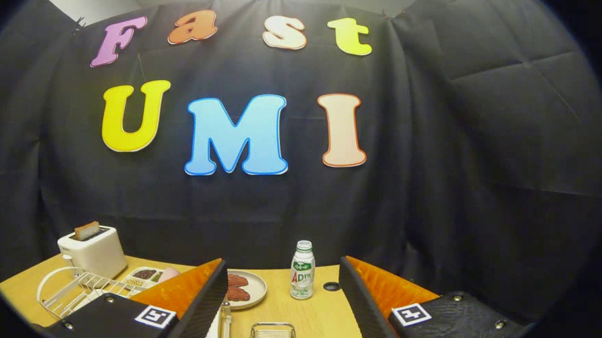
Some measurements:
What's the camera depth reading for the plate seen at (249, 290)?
About 53.8 cm from the camera.

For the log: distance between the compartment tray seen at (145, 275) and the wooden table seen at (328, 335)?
They're about 57.0 cm apart.

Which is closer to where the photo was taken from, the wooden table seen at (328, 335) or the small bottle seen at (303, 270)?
The closer one is the wooden table.

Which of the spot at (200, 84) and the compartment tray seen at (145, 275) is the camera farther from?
My answer is the spot at (200, 84).

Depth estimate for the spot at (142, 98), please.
Somewhere near 65.4 cm.

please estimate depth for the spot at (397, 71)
81.2 cm.

